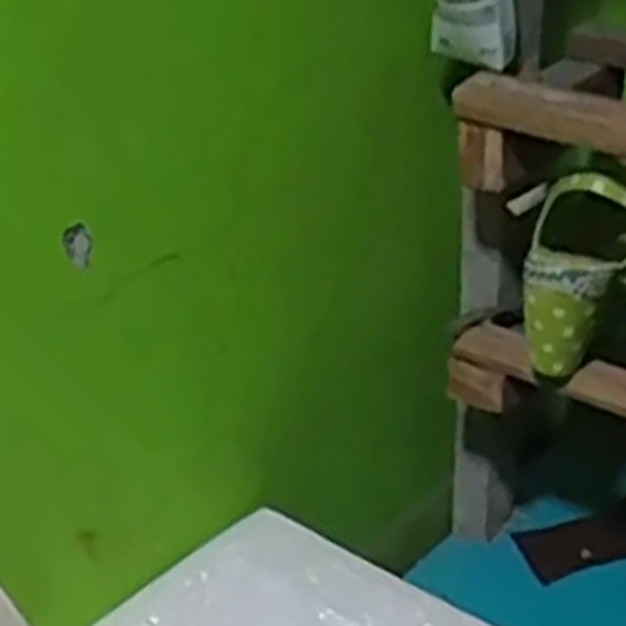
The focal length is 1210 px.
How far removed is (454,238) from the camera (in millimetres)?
1055

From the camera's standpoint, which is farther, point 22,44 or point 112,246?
point 112,246

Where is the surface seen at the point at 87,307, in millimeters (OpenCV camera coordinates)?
(-136, -3, 737)

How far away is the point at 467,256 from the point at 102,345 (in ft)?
1.169

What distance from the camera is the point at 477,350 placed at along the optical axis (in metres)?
0.931

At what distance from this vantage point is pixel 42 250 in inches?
27.90

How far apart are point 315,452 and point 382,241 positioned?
7.46 inches

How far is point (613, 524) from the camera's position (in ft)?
3.583

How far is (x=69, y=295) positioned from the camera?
2.389 feet

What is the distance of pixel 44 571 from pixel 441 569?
1.372 ft

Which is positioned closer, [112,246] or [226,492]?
[112,246]

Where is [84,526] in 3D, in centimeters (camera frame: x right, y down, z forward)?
(-14.9, 13.9, 78.5)

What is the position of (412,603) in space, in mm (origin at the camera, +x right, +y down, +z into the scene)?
(67, 197, 806)

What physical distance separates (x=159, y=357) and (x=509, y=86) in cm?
30.8

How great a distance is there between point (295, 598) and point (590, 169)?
355mm

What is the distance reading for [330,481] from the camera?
3.564 feet

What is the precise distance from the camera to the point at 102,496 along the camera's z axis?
2.588 feet

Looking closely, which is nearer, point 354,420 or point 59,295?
point 59,295

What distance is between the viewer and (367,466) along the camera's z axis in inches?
42.57

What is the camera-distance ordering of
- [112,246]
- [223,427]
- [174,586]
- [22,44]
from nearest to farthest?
[22,44] < [112,246] < [174,586] < [223,427]

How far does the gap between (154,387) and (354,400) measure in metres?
0.280

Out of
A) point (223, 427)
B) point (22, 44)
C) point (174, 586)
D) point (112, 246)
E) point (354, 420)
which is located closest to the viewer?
point (22, 44)

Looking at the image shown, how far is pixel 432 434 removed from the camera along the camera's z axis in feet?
3.711
